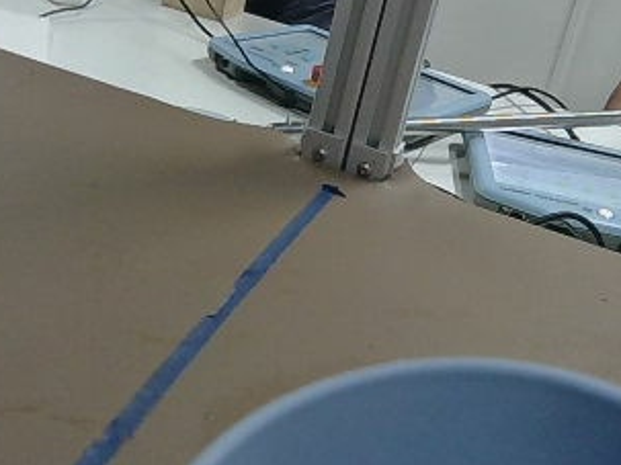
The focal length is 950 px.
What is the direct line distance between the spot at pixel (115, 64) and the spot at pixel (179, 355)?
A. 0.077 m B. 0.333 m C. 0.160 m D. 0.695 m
D
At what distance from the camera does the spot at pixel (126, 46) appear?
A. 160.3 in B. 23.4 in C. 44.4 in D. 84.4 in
C
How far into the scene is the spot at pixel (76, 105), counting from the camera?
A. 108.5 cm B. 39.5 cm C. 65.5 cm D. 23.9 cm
C
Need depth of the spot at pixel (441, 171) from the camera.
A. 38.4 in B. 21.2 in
A
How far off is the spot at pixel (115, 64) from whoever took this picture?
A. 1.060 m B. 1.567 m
A
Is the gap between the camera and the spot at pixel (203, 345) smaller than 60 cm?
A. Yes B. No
A
